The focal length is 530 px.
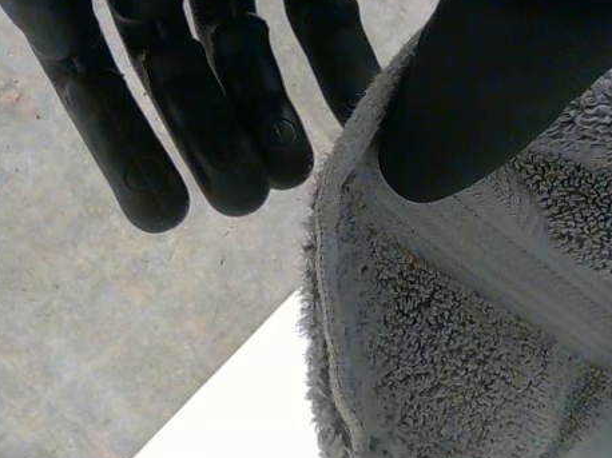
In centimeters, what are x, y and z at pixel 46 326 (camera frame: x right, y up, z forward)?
(-30.7, -11.5, 61.1)

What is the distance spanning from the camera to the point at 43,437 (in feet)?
2.037

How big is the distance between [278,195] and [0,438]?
44.4cm

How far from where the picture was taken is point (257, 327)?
70.3 centimetres

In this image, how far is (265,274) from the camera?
70.2 cm

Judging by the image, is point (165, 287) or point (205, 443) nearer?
point (205, 443)

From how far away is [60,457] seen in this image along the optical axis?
62.9cm

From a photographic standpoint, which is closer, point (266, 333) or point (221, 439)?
point (221, 439)

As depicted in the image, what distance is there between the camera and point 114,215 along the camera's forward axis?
62.7 cm

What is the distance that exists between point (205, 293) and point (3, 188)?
265 mm

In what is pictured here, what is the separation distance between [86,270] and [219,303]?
170mm

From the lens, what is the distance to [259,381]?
58.5cm

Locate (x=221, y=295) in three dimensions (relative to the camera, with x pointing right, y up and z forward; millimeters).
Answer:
(-111, -87, 683)

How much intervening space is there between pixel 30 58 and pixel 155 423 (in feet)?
1.533

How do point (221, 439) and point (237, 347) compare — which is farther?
point (237, 347)

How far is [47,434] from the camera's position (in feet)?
2.040

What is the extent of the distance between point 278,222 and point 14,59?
1.201ft

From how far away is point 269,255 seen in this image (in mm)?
702

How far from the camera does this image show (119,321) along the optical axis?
641 millimetres

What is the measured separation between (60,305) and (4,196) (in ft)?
0.461

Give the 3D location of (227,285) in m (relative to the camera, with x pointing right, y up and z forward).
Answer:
(-0.102, -0.073, 0.685)
